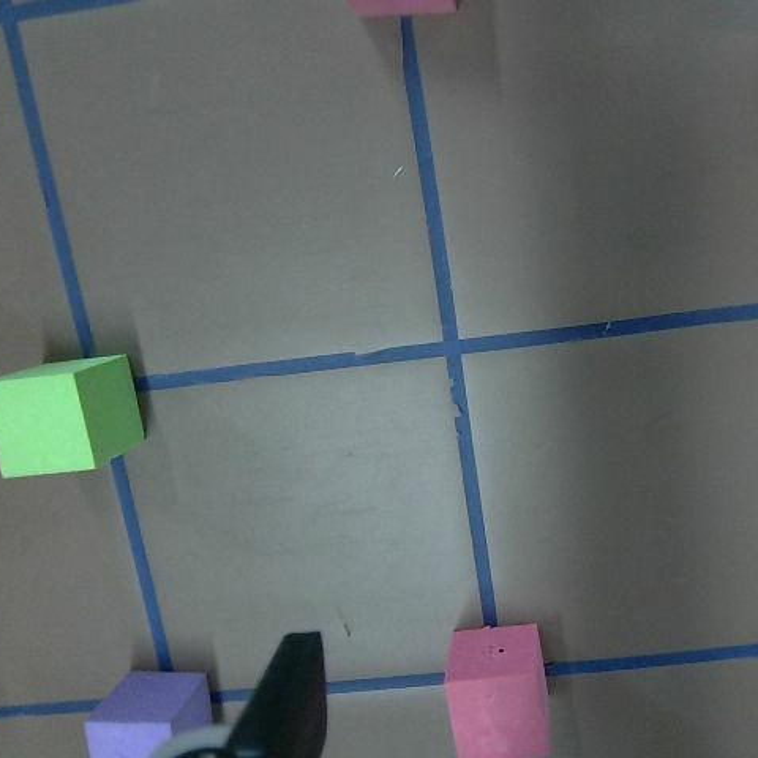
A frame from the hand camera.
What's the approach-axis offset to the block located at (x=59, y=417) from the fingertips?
27.3 centimetres more.

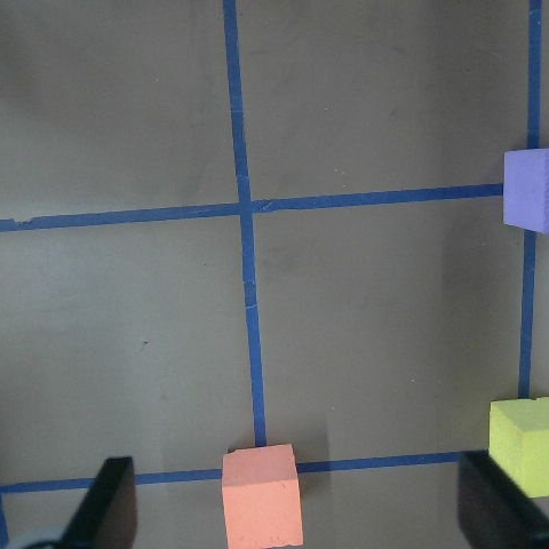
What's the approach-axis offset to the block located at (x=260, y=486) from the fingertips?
24.7 centimetres more.

